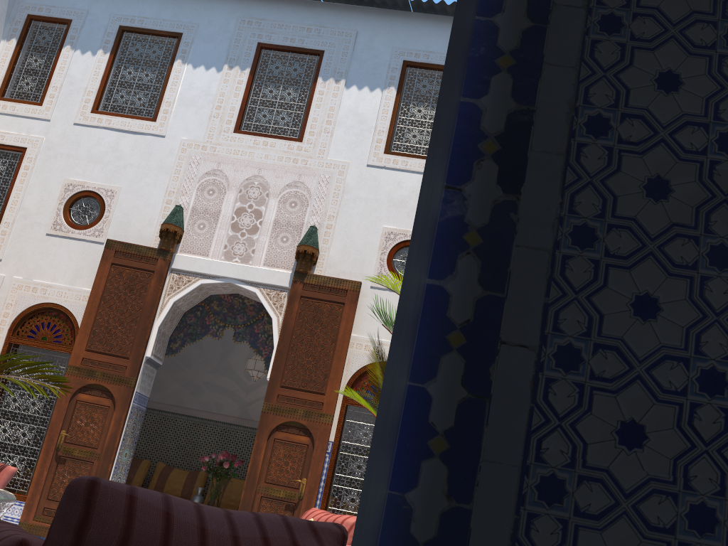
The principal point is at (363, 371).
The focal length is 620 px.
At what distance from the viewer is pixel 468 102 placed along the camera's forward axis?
11.9 inches

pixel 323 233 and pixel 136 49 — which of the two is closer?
pixel 323 233

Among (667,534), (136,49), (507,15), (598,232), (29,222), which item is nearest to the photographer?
(667,534)

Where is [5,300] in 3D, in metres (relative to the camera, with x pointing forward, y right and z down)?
(5.39, -3.10, -0.61)

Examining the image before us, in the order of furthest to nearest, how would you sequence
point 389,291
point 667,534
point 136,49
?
point 136,49
point 389,291
point 667,534

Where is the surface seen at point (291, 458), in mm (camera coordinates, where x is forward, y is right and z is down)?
(4857, -568, 683)

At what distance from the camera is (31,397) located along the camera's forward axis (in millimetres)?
7604

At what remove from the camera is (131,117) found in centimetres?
575

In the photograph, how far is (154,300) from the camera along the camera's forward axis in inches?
206

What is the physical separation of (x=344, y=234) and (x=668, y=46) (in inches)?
202

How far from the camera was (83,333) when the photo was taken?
16.9ft

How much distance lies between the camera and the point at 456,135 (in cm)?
30

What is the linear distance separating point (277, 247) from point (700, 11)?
5188 millimetres

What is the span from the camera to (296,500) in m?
4.78

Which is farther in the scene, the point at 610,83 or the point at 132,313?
the point at 132,313

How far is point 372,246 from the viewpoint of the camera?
17.4ft

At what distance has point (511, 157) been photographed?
0.30 m

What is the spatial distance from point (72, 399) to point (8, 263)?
4.81 ft

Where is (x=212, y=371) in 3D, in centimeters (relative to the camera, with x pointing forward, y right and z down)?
(754, -184, 0)

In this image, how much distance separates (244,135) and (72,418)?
2874 mm

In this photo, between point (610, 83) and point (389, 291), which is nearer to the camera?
point (610, 83)

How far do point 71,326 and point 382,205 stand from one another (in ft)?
9.37

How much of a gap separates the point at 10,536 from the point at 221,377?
21.3 ft
